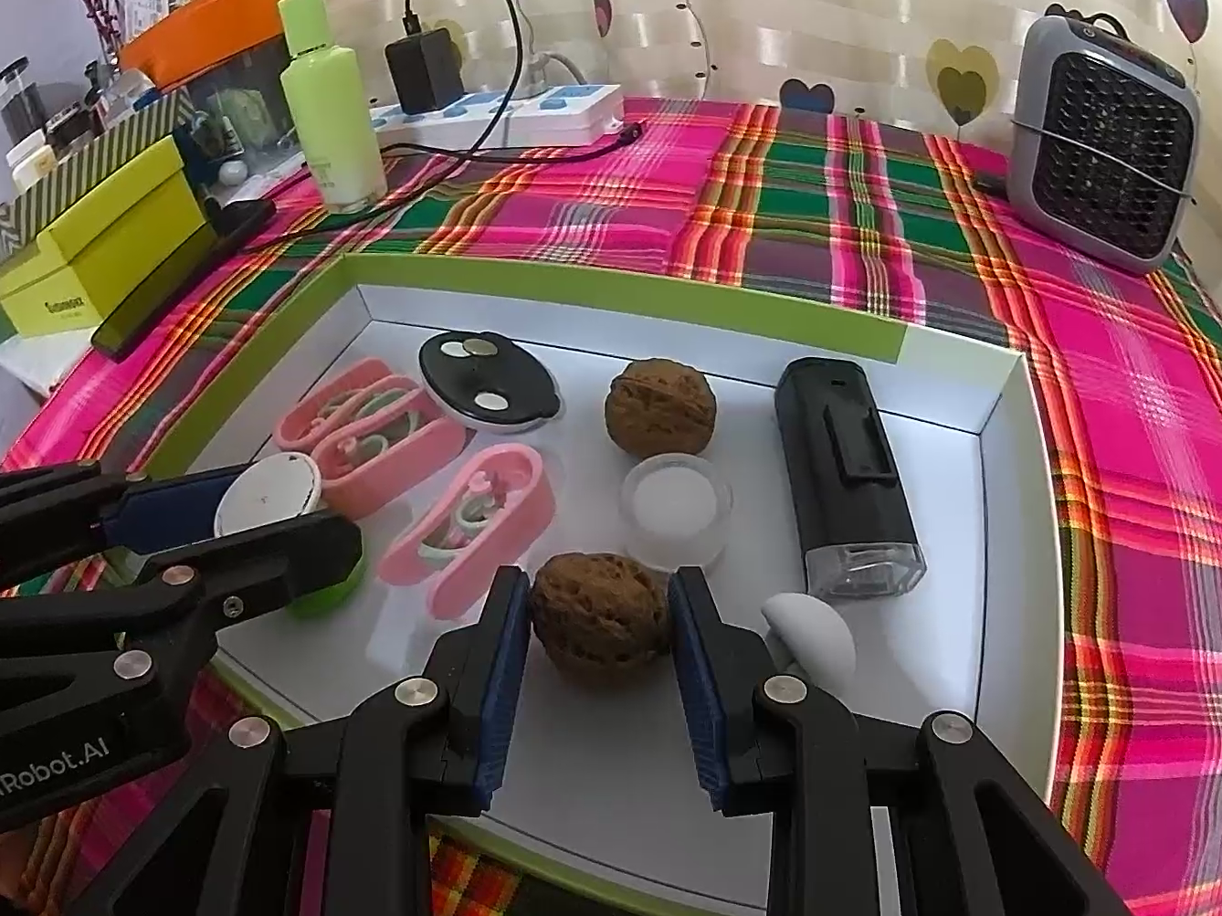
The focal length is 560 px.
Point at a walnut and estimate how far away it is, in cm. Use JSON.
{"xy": [660, 405], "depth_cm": 14.3}
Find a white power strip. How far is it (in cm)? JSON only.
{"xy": [569, 116], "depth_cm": 31.7}
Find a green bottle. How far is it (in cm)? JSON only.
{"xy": [321, 83], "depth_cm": 25.3}
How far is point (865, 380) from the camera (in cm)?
14.4
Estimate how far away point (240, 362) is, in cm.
16.5
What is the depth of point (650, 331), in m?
0.17
